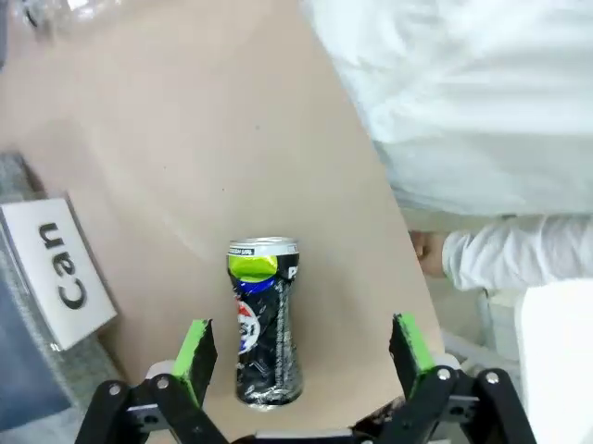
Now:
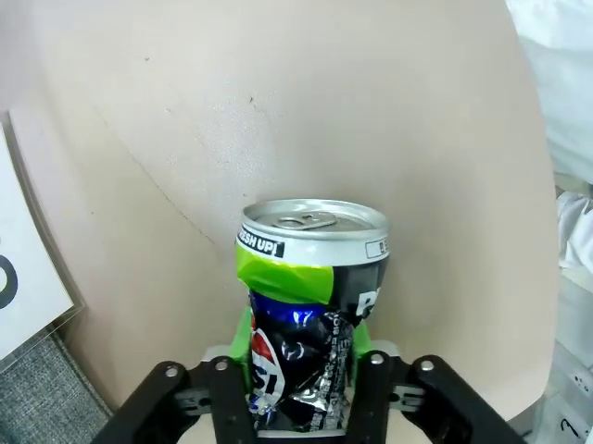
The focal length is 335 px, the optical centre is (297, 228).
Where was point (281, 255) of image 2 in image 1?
[253, 254]
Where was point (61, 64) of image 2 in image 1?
[108, 165]
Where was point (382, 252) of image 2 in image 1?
[295, 250]
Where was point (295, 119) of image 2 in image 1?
[247, 199]
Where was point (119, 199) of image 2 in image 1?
[152, 247]
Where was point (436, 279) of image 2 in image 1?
[335, 278]
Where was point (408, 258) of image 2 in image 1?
[315, 267]
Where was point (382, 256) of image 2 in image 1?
[295, 252]
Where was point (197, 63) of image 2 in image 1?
[195, 171]
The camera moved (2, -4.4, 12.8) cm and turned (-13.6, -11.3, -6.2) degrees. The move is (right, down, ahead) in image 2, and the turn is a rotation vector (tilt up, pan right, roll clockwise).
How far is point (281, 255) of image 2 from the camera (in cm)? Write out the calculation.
In image 1: (253, 254)
Lens distortion: small
Without the rotation = (253, 254) rotated by (13.6, 11.3, 6.2) degrees = (321, 173)
Parallax in y = 173 - 255 = -82 px
Pixels from centre = 173 - 228 = -55 px
Depth = (focal length × move down - pixels from centre × move ahead) / parallax = (335 × (-4.4) - (-55) × 12.8) / (-82) = (-1474 - (-704)) / (-82) = -770 / (-82) = 9.4 cm
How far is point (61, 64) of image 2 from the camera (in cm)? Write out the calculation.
In image 1: (108, 165)
Lens distortion: too large to triangulate
Estimated depth ≈ 12.4 cm
